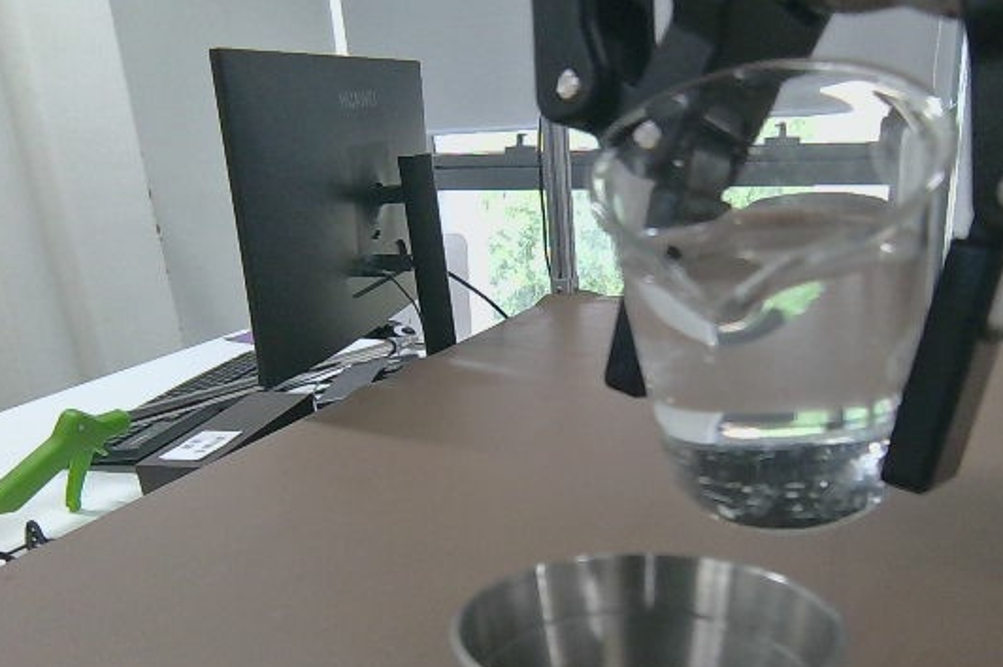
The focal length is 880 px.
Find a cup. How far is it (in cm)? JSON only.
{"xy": [779, 255], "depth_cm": 13.2}
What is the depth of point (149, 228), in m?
2.199
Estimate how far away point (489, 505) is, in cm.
67.1
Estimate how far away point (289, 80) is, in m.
0.886
